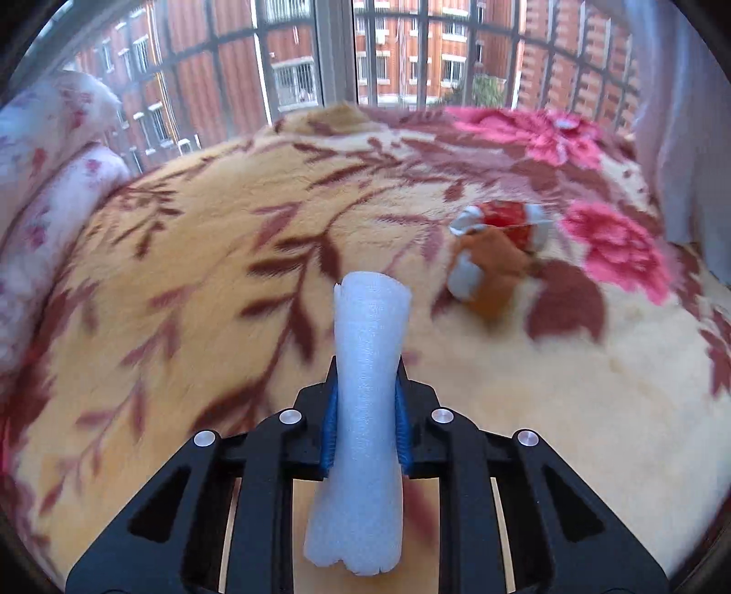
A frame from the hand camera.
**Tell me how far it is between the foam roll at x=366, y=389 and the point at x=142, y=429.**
16.5 centimeters

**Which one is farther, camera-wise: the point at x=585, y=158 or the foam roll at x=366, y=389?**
the point at x=585, y=158

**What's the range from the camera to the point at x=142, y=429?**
12.6 centimeters

